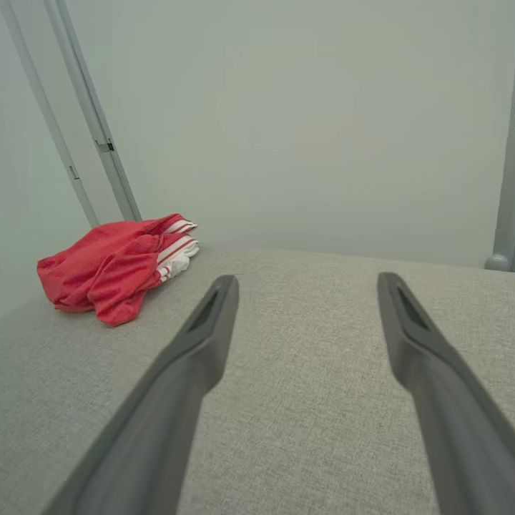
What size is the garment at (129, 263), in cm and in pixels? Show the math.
True span ~ 21.0 cm
Edge pixels: (56, 308), (195, 224)
Span in the image = sqrt((195 - 56)**2 + (308 - 224)**2) = 162 px
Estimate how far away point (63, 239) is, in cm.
88.8
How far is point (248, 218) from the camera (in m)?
0.884
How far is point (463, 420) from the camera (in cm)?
6.4
